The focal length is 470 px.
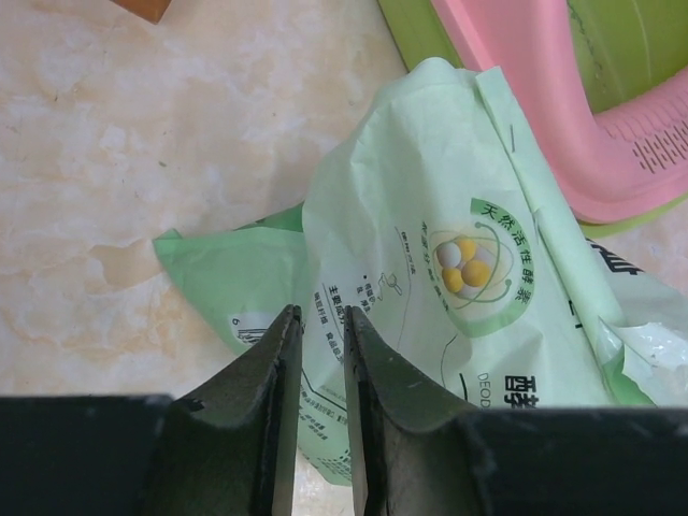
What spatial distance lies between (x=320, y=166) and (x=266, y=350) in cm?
12.1

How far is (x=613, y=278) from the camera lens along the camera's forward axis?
0.204 metres

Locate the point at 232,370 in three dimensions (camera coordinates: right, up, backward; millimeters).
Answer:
(-22, -22, -92)

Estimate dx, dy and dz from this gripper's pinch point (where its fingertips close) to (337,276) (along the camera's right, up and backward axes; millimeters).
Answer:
(4, 11, -60)

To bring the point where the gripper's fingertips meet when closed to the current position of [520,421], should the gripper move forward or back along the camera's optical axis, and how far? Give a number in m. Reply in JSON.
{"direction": "back", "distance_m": 0.112}

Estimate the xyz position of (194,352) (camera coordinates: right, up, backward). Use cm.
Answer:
(-9.3, -5.8, -28.4)

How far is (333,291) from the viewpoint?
0.685ft

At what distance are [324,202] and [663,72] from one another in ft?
1.376

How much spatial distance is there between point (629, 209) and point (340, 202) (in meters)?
0.231

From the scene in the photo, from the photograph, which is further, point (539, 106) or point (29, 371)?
point (539, 106)

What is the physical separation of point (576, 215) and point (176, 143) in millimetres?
265

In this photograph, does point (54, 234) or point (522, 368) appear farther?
point (54, 234)

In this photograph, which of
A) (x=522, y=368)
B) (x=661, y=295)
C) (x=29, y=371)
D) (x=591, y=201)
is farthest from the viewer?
(x=591, y=201)

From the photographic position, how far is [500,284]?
158 millimetres

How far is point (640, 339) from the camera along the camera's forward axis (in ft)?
0.534

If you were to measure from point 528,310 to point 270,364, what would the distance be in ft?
0.320

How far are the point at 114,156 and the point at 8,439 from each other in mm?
289

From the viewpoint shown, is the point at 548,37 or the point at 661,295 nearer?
the point at 661,295

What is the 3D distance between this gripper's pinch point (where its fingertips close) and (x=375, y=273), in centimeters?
5.6

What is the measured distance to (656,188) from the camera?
330 millimetres

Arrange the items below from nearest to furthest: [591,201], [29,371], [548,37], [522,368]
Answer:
[522,368], [29,371], [548,37], [591,201]

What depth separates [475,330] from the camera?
16.0 cm

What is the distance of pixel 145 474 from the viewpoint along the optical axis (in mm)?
35

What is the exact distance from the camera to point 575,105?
285mm

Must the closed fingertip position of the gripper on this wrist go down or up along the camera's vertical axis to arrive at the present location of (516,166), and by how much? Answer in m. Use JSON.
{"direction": "up", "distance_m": 0.052}

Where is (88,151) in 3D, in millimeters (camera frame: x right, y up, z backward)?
(-157, 66, -277)

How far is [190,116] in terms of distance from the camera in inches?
12.01
